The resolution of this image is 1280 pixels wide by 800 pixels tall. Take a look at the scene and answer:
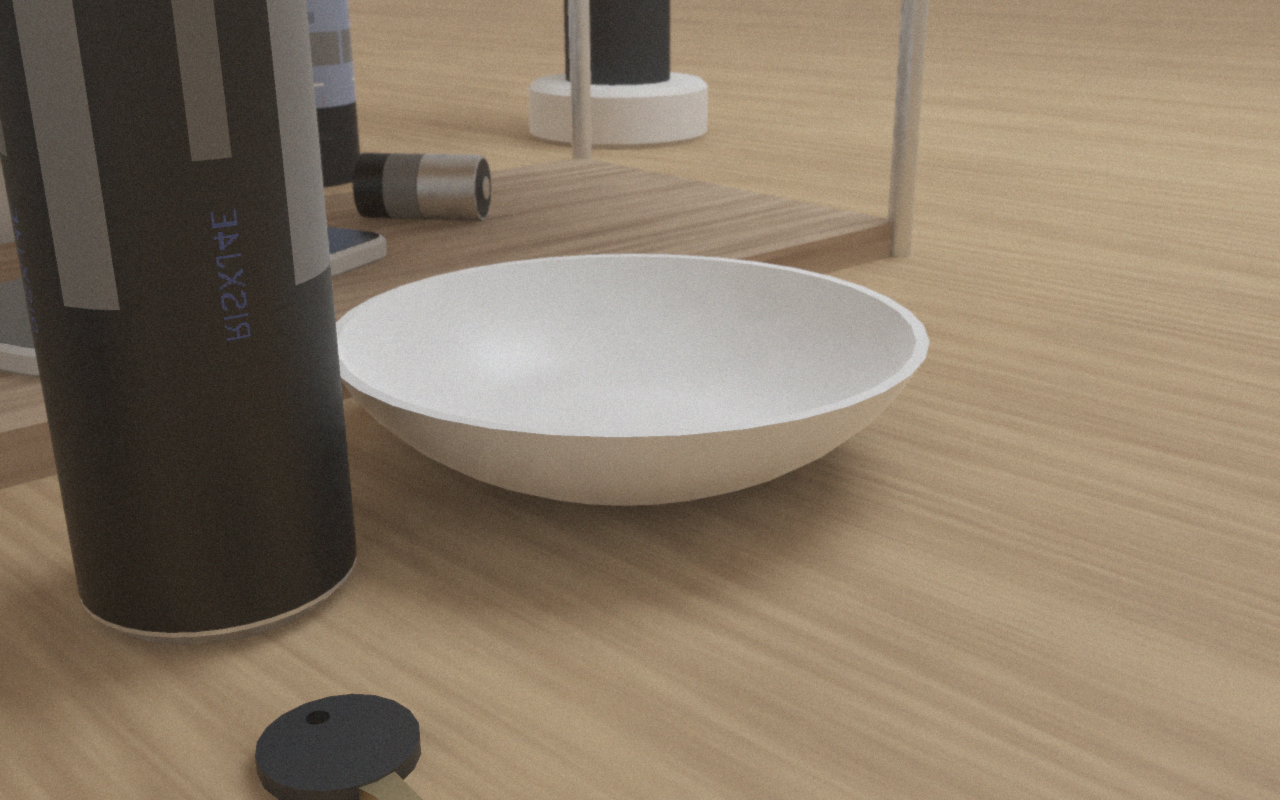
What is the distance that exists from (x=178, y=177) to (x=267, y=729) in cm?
9.0

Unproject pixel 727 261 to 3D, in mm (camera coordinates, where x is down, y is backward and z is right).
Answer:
(-41, -371, 26)

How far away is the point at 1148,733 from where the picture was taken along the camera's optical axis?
0.208 metres

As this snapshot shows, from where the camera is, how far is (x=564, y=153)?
2.438 feet

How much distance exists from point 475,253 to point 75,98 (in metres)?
0.264

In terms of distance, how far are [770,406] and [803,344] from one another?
23 millimetres

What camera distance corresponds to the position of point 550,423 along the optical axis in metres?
0.329

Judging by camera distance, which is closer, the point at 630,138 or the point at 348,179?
the point at 348,179

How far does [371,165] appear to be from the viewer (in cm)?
50.1

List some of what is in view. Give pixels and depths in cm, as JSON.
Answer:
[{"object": "battery", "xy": [422, 186], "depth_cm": 49.7}, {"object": "key", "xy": [340, 750], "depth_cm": 20.0}]

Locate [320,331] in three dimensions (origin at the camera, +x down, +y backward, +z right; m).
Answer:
(-0.013, -0.231, -0.058)

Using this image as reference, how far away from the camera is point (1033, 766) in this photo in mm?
200

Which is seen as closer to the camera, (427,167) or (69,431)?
(69,431)

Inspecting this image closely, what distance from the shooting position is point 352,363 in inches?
11.93

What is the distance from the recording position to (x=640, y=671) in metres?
0.226

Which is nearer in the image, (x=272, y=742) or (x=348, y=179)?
(x=272, y=742)

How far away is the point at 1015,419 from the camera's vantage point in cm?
34.1

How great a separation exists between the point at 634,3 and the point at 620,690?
0.596m
